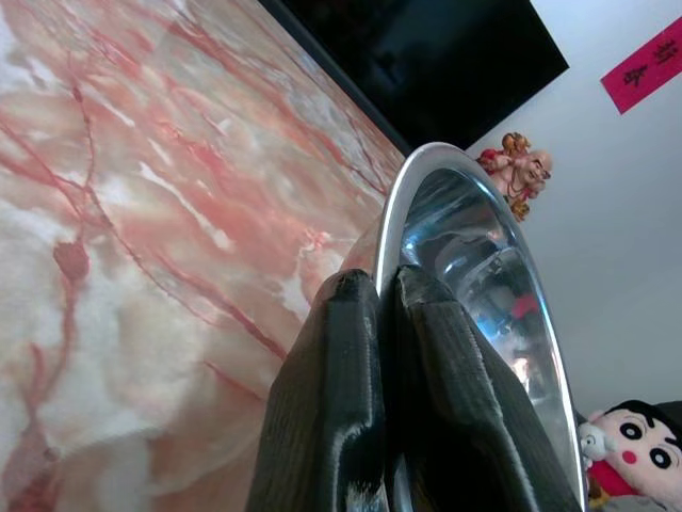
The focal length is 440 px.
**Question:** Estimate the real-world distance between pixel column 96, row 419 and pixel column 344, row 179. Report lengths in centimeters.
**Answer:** Straight-line distance, pixel column 96, row 419 to pixel column 344, row 179: 41.2 cm.

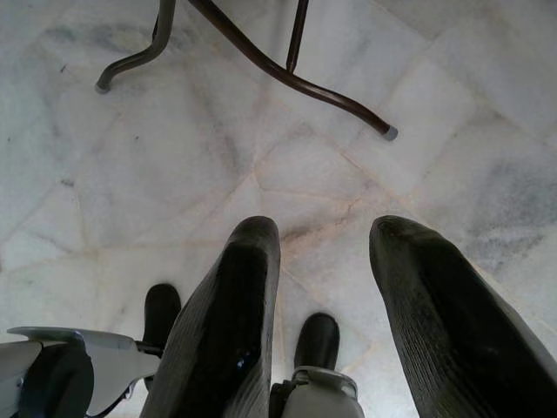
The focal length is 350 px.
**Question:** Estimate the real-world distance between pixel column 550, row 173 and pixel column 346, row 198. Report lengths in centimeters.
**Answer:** Straight-line distance, pixel column 550, row 173 to pixel column 346, row 198: 37.8 cm.

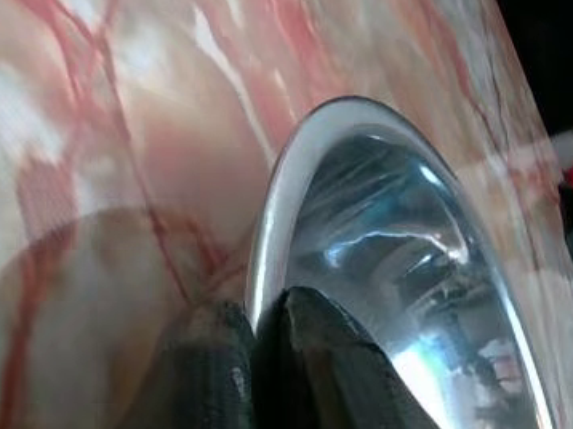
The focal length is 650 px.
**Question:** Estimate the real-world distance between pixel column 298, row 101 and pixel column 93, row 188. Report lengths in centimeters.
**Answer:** Straight-line distance, pixel column 298, row 101 to pixel column 93, row 188: 10.7 cm.

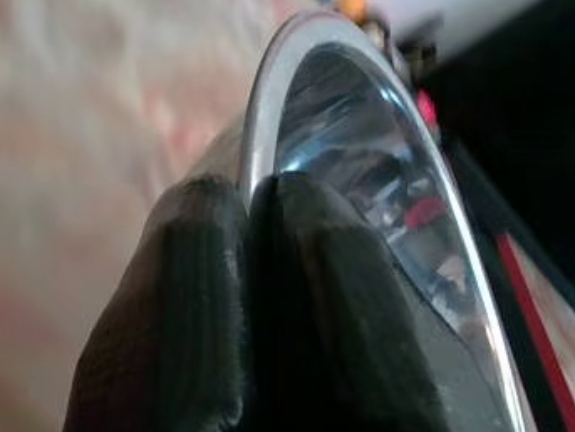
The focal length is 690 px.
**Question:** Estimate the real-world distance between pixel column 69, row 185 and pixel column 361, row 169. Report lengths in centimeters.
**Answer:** Straight-line distance, pixel column 69, row 185 to pixel column 361, row 169: 11.6 cm.

